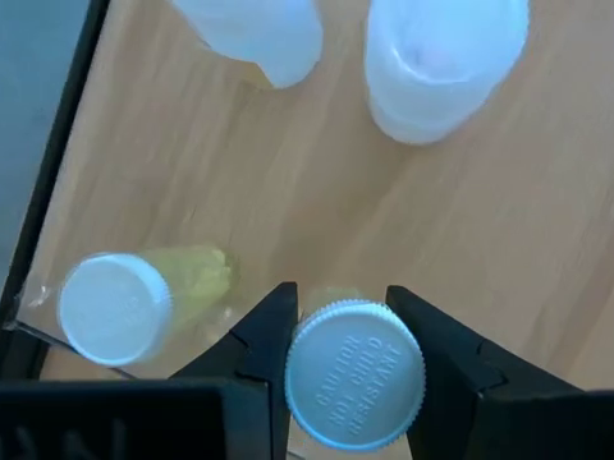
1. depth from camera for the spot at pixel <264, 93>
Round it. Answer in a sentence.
The spot at pixel <264, 93> is at a depth of 15 centimetres.
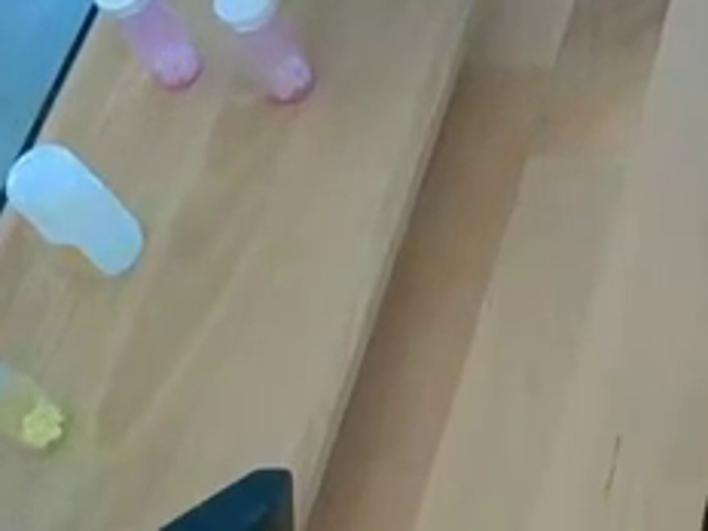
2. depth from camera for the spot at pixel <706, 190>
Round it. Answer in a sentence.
The spot at pixel <706, 190> is at a depth of 45 centimetres.
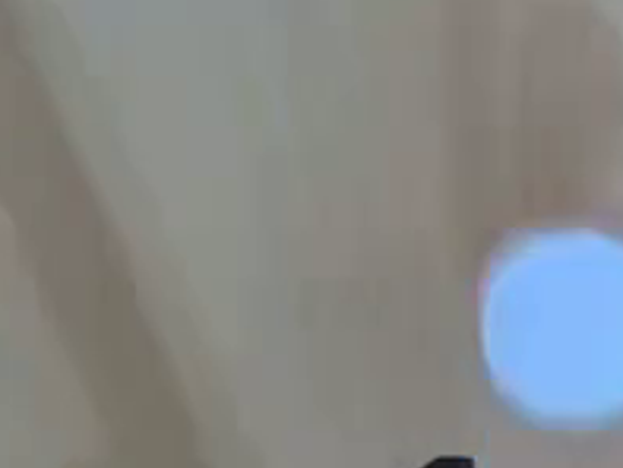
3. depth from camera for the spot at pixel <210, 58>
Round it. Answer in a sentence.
The spot at pixel <210, 58> is at a depth of 20 centimetres.
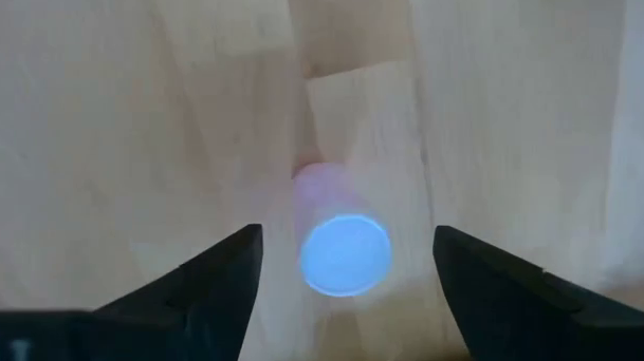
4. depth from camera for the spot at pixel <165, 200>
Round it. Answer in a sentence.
The spot at pixel <165, 200> is at a depth of 14 centimetres.
